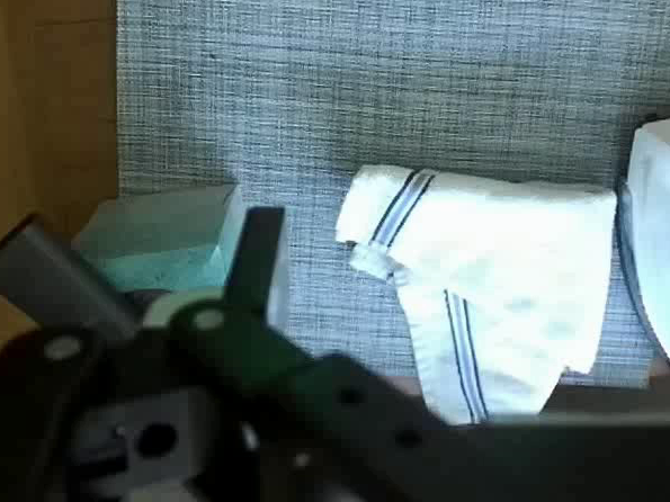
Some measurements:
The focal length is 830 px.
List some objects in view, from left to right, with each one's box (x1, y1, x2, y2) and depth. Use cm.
1. teal box: [72, 185, 245, 293], 53.5 cm
2. white cloth: [337, 165, 616, 423], 64.1 cm

